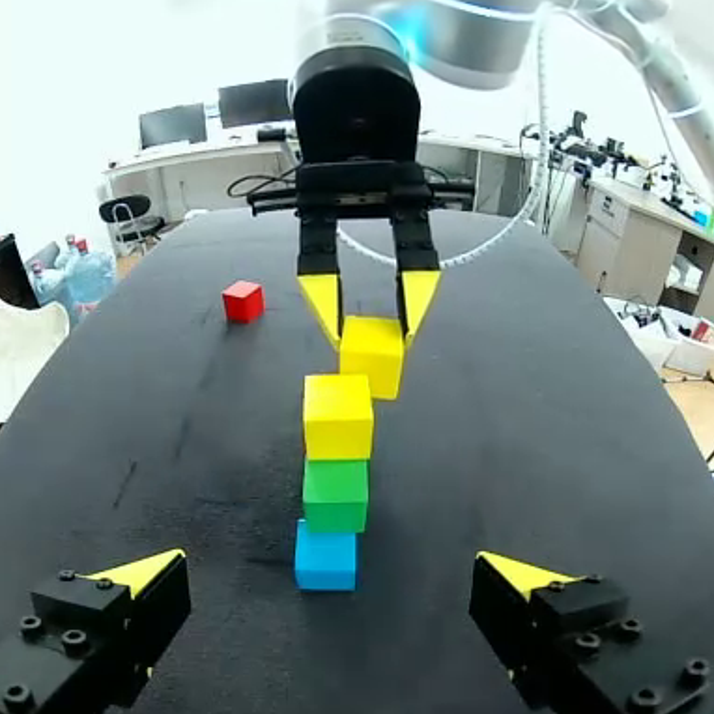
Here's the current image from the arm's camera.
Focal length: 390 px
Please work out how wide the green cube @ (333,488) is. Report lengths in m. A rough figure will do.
0.03 m
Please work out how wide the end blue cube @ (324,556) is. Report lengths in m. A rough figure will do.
0.03 m
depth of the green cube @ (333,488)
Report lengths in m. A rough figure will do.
0.18 m
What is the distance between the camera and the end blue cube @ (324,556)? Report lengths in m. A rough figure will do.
0.19 m
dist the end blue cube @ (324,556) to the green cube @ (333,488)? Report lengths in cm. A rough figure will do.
4 cm
